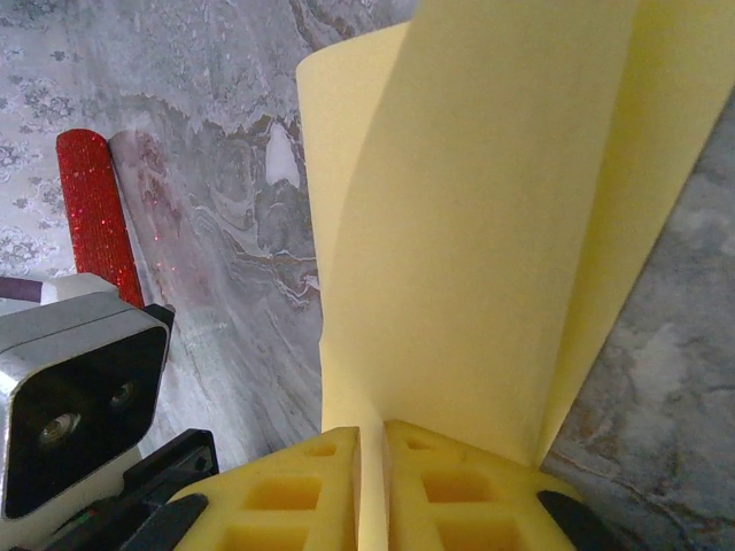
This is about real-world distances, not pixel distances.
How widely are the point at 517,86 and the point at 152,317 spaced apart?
0.107 metres

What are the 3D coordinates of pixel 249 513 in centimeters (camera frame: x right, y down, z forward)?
(-1.6, 3.2, 5.9)

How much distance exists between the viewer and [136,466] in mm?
154

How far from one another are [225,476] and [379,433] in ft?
0.134

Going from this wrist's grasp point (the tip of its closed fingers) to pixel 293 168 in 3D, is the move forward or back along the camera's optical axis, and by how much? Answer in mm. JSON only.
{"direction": "forward", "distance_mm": 29}

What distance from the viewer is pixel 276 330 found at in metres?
0.150

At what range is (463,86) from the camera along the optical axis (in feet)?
0.226

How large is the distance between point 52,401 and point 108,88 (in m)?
0.328

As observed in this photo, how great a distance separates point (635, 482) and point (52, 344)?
4.45 inches

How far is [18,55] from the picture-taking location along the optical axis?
513mm

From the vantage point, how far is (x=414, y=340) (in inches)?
3.45

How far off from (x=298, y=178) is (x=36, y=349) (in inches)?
2.83

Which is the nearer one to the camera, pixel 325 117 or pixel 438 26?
pixel 438 26

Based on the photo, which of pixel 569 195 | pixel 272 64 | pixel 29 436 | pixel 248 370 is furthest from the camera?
pixel 248 370

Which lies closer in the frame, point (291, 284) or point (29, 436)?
point (29, 436)

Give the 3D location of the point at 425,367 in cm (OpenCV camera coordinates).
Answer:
(1.1, 1.8, 8.6)

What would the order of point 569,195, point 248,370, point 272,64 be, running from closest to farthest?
point 569,195 < point 272,64 < point 248,370

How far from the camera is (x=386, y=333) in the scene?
94 mm

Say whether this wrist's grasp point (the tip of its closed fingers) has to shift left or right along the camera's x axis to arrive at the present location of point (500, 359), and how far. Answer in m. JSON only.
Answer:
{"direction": "right", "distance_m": 0.020}

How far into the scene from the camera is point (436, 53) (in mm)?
72

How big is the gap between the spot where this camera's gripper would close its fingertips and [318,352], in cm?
4.0

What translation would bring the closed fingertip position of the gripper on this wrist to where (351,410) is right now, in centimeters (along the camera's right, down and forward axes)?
(-0.5, -0.2, 1.7)

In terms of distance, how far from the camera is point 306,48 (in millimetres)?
107

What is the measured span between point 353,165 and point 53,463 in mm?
97

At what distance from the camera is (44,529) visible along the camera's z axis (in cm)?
12.8

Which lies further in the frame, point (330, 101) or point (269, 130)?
point (269, 130)

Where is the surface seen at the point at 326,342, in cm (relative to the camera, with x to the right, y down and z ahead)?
(-1.1, 1.8, 11.8)
